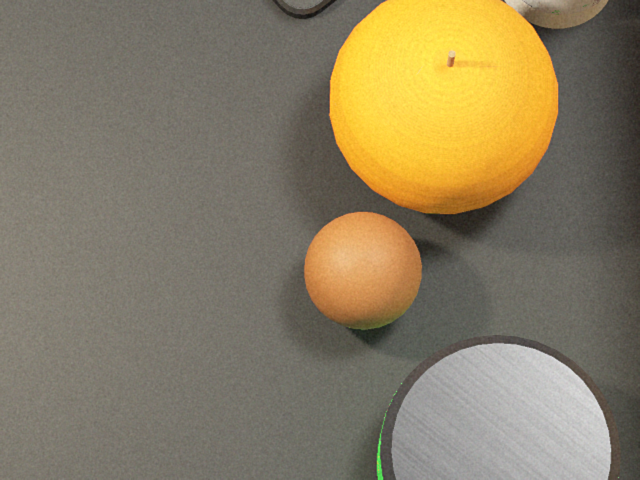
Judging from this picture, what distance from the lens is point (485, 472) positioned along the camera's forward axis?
83.3 centimetres

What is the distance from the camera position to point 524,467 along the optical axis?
32.81 inches

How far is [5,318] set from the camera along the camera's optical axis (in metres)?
0.882

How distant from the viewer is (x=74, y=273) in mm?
887

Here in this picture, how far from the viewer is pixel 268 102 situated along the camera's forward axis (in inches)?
35.67

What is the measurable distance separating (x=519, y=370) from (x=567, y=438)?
29 millimetres

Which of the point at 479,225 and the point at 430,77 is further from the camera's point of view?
the point at 479,225

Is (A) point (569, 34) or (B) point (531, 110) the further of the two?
(A) point (569, 34)

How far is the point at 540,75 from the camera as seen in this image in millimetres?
843

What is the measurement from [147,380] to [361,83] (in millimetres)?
137

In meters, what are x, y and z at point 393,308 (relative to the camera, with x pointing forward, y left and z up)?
(0.853, -0.026, -0.025)

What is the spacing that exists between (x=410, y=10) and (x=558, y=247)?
4.45 inches

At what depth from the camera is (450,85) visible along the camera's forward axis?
828 mm

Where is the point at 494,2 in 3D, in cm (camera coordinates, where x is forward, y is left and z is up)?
(85.1, -6.2, 8.5)

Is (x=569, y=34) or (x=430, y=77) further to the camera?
(x=569, y=34)

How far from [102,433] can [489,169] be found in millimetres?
172

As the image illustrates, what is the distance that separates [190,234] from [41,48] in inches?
3.69

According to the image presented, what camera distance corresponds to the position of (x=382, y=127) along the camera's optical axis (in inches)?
32.86

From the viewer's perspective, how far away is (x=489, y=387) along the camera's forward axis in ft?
2.759

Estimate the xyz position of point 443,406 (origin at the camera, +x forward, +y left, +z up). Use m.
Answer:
(0.839, -0.043, -0.059)

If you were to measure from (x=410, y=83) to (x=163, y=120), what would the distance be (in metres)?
0.117
